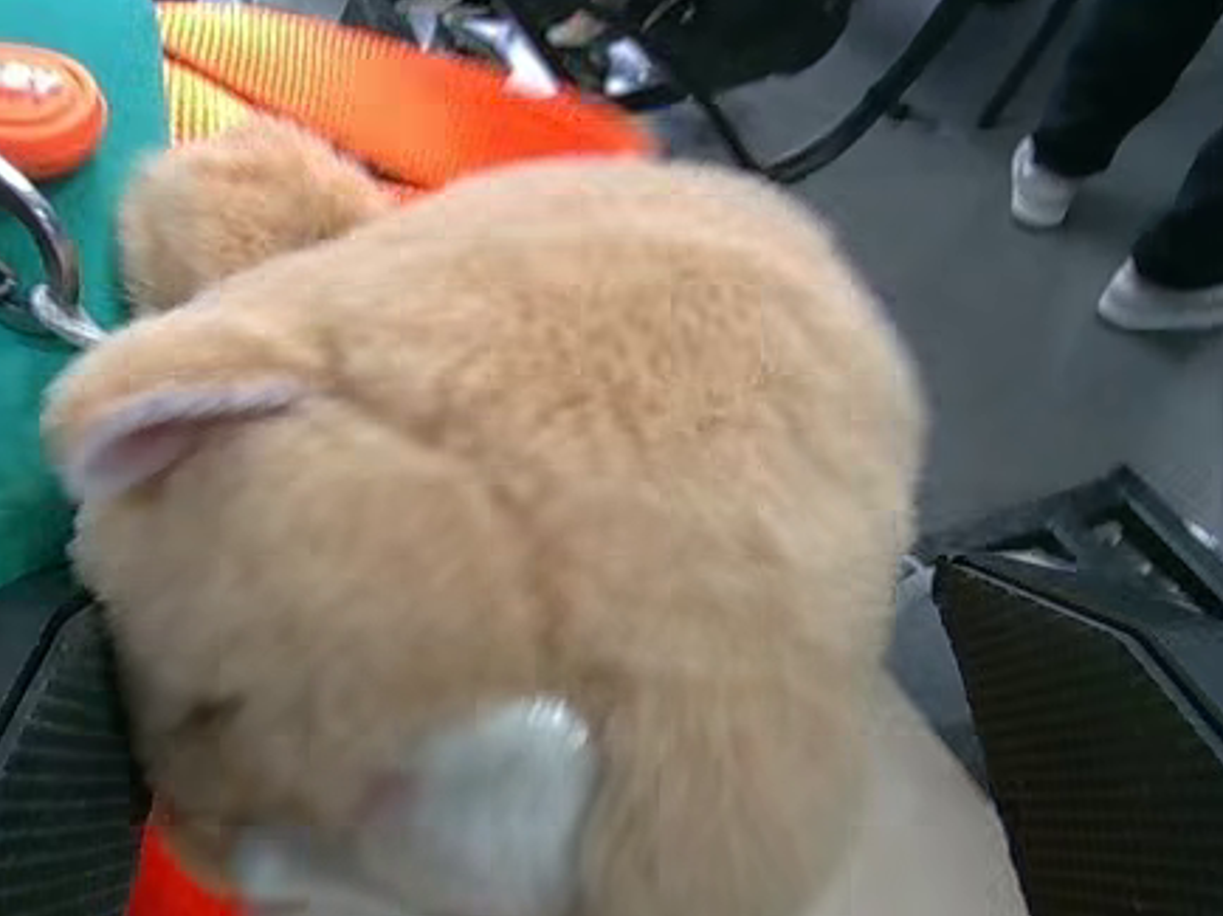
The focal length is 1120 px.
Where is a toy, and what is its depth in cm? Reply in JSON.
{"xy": [494, 494], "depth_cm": 7.8}
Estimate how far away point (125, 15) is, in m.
0.112
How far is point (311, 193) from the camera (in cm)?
10.1
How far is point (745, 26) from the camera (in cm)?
32.1
